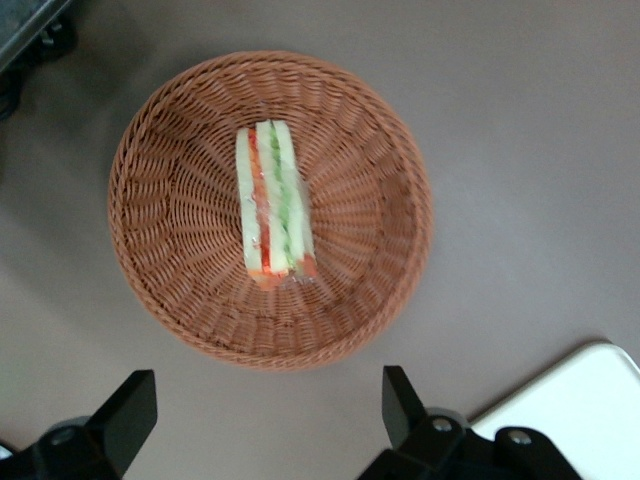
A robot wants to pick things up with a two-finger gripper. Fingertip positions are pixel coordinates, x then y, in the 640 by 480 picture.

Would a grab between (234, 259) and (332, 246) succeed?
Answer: Yes

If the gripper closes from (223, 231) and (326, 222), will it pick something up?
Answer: Yes

